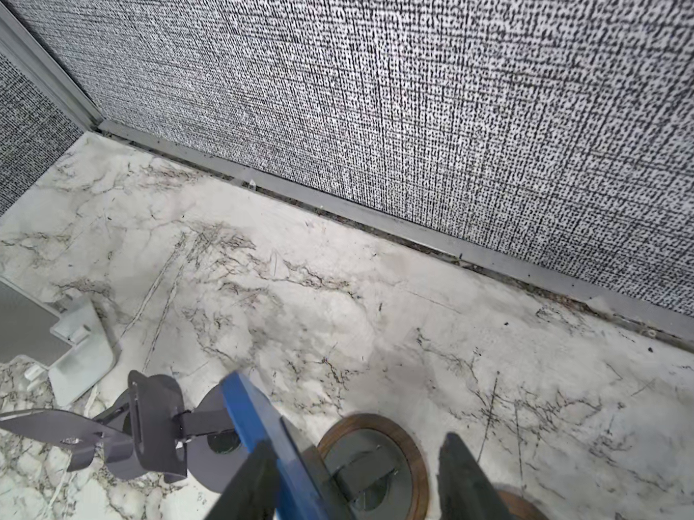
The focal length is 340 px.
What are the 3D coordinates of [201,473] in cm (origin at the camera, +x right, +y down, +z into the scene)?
(-12.5, 17.3, 29.4)

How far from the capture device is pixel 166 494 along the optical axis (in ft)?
0.963

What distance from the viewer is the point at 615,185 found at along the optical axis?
0.247 m

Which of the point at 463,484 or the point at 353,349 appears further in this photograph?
the point at 353,349

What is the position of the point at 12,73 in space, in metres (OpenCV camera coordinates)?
(-0.528, -0.276, 0.544)

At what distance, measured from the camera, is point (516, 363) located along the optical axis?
0.933 ft

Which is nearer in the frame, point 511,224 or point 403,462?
point 403,462

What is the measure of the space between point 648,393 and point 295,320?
0.971ft

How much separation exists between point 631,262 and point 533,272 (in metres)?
0.074

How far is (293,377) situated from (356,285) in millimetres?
103

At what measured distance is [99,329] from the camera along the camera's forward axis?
0.380m

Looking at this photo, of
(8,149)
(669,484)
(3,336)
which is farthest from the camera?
(8,149)

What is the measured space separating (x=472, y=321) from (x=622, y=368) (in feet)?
0.377

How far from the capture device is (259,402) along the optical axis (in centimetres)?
12.1

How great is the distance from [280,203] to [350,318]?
0.171m

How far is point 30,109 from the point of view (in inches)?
22.69

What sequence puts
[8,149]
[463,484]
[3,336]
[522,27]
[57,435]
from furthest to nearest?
[8,149]
[3,336]
[57,435]
[522,27]
[463,484]

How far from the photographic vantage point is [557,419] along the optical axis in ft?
0.854

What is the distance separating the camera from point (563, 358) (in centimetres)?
27.9

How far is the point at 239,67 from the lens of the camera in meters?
0.359

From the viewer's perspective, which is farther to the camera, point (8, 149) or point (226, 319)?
point (8, 149)

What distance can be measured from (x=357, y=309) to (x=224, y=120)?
0.968 ft

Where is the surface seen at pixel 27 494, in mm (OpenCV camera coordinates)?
(-298, 206, 318)
